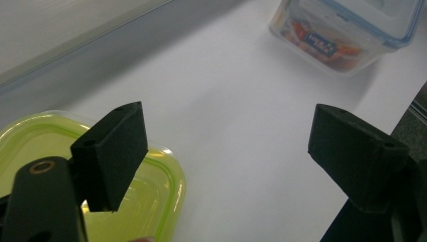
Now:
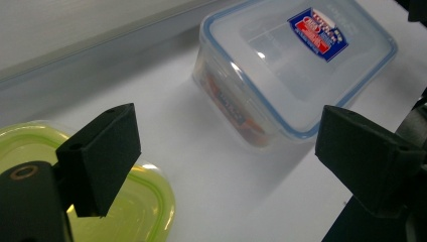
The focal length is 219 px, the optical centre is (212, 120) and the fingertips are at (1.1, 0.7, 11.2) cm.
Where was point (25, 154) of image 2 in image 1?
[42, 145]
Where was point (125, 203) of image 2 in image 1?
[139, 184]
